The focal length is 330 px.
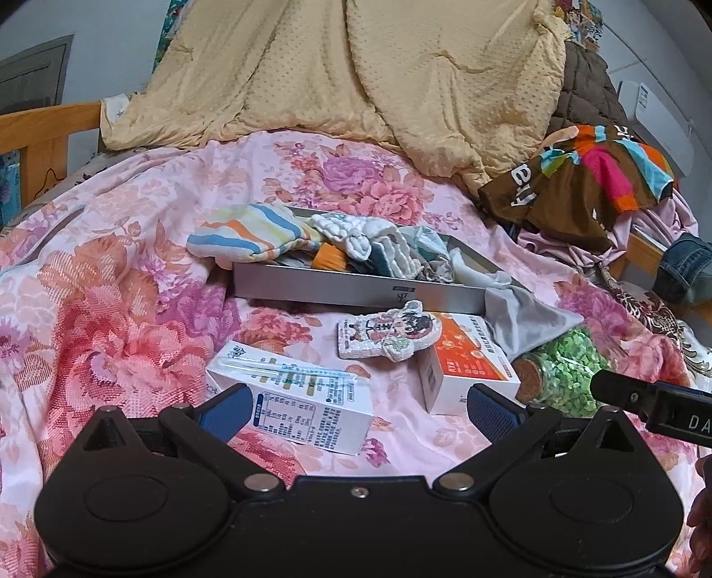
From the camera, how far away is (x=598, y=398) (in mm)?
156

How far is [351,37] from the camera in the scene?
73.5 cm

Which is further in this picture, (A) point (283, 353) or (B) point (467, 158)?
(B) point (467, 158)

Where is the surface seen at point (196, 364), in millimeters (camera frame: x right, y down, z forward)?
(-104, 36, 192)

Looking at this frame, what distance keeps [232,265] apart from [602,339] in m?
0.44

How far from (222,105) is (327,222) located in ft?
1.89

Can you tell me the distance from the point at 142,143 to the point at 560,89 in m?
1.02

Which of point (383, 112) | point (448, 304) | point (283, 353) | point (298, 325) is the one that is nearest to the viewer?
point (283, 353)

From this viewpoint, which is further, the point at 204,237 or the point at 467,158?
the point at 467,158

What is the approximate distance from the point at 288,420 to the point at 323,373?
0.153ft

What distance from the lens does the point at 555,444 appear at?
0.08m

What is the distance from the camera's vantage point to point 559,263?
545 mm

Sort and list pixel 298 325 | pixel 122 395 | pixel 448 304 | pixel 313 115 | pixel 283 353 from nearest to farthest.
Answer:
1. pixel 122 395
2. pixel 283 353
3. pixel 298 325
4. pixel 448 304
5. pixel 313 115

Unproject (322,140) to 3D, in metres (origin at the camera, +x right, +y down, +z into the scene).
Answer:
(-0.085, -0.375, 0.678)

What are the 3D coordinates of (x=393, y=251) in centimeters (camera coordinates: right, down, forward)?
(3.6, -6.0, 35.5)

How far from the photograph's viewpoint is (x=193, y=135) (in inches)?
22.90

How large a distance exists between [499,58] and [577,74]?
0.822ft

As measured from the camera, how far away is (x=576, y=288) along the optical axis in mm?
492

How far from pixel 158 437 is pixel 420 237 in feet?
1.33

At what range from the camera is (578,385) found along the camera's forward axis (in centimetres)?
29.5

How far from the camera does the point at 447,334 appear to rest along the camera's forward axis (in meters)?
0.32

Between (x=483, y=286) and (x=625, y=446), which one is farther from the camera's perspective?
(x=483, y=286)

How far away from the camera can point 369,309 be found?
1.177 ft
